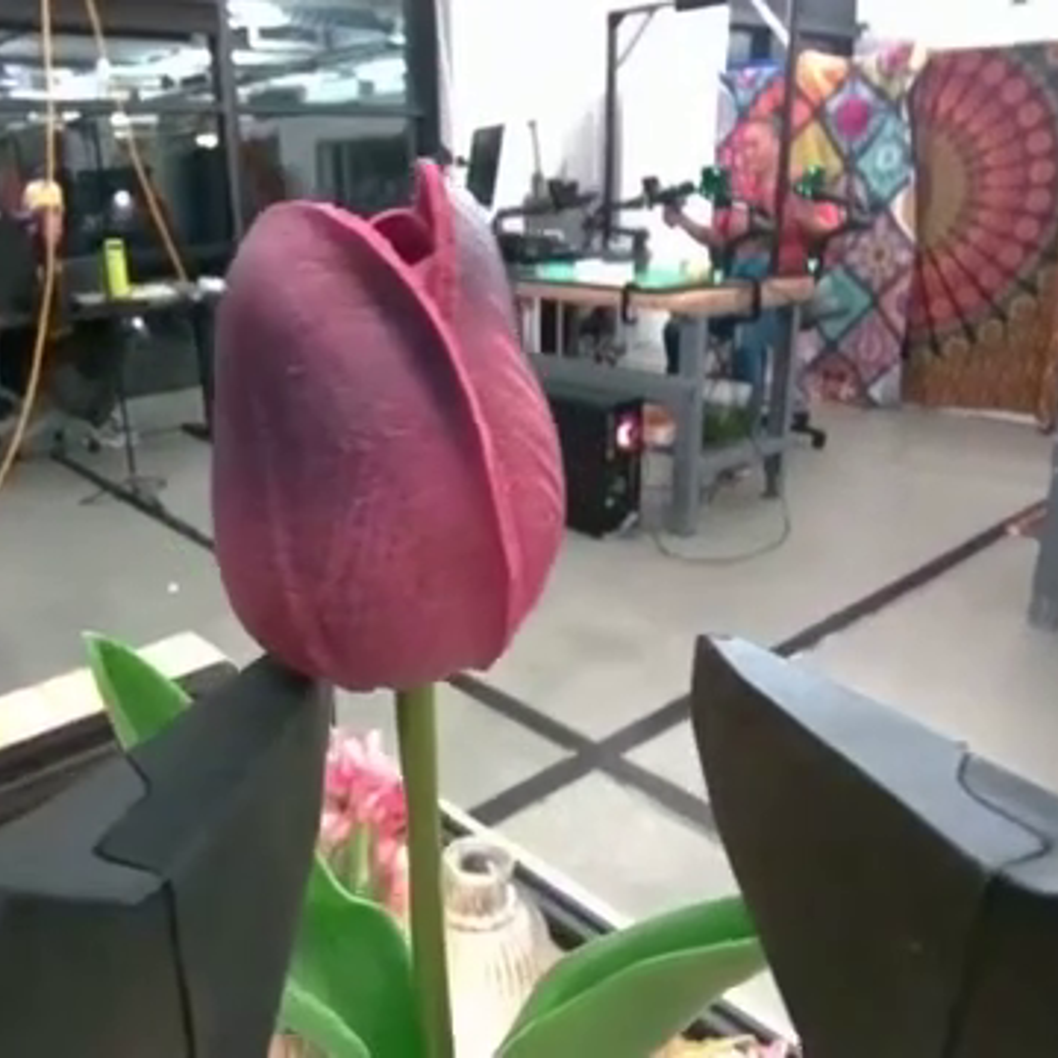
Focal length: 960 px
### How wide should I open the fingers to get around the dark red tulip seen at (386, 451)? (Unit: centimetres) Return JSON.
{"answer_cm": 3.5}

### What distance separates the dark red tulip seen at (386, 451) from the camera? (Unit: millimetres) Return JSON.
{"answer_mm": 92}

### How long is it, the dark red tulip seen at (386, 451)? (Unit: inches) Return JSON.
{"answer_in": 2.0}

